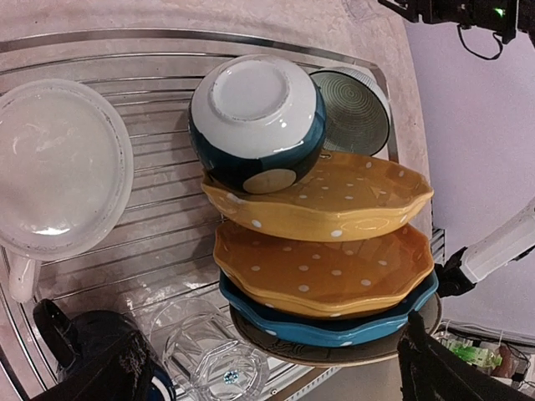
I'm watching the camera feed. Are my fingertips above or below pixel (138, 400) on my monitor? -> Above
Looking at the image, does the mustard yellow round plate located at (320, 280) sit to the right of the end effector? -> Yep
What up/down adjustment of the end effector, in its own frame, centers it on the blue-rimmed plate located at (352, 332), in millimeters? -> 59mm down
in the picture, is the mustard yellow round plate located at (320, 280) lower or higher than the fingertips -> Higher
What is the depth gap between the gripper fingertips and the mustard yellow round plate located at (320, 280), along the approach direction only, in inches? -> About 3.6in
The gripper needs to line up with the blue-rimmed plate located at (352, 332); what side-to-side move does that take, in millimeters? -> 51mm right
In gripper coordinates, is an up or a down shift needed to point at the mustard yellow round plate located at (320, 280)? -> Down
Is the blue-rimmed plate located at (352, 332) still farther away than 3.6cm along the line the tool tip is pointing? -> Yep
